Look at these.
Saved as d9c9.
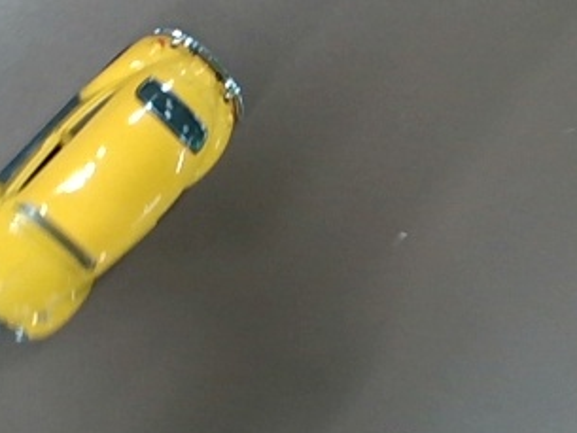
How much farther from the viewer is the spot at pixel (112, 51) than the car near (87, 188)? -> Roughly 37 millimeters.
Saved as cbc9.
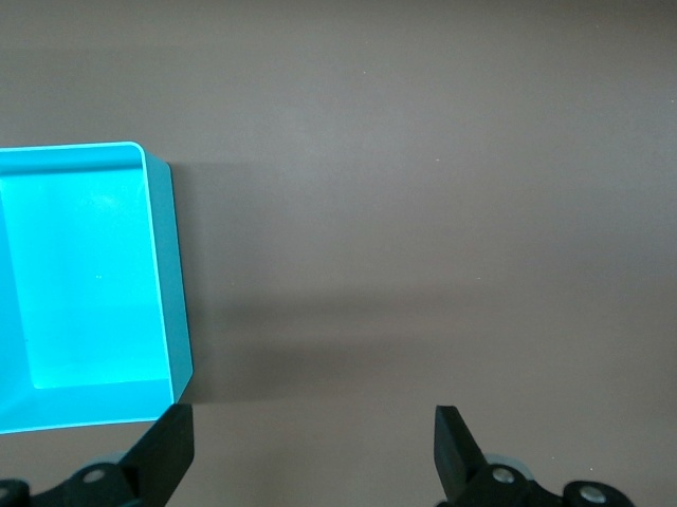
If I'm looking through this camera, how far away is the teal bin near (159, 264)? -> Roughly 467 millimeters.
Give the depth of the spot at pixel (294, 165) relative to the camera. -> Roughly 551 millimeters.
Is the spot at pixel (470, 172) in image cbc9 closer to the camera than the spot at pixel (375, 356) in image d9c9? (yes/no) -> No.
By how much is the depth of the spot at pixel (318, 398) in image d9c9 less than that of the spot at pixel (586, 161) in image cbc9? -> 282 millimeters.
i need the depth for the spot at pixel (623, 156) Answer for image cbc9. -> Roughly 572 millimeters.
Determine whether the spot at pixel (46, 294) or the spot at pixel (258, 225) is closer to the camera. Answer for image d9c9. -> The spot at pixel (46, 294).
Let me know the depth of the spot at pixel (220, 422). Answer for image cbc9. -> Roughly 593 millimeters.
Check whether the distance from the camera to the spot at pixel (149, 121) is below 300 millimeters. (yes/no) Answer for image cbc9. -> No.
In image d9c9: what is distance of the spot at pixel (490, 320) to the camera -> Roughly 306 millimeters.
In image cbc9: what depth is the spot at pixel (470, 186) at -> Roughly 567 millimeters.
